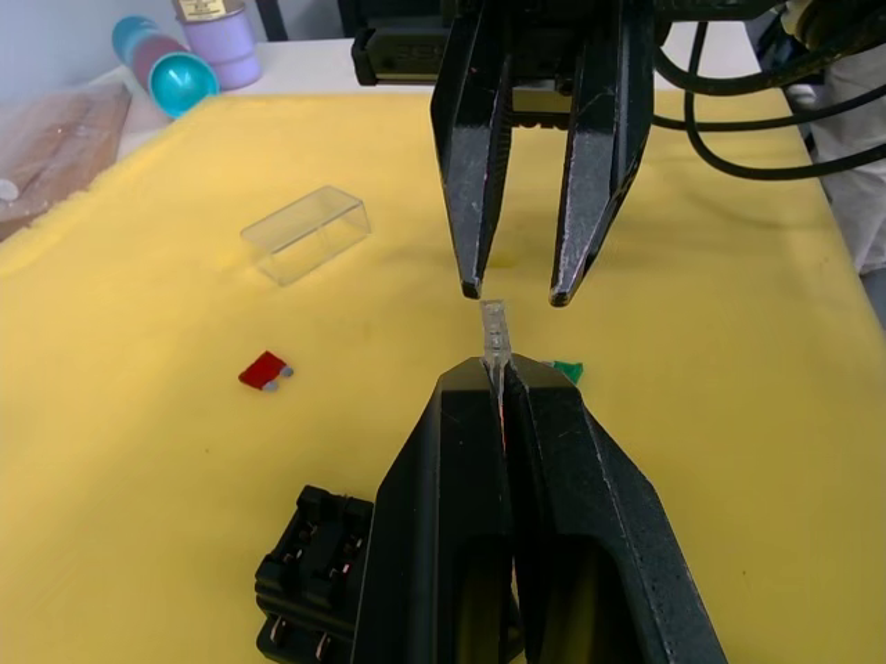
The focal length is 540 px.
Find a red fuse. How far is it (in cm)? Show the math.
Position in the image: (263, 374)
Edges: (254, 387), (281, 359)
Span in the image = √((281 - 254)² + (387 - 359)²) = 39 px
Real span ≈ 1.8 cm
Depth = focal length · real span / span in the image = 540 · 1.8 / 39 = 24.9 cm
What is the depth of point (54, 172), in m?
0.472
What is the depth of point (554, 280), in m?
0.101
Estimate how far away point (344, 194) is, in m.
0.338
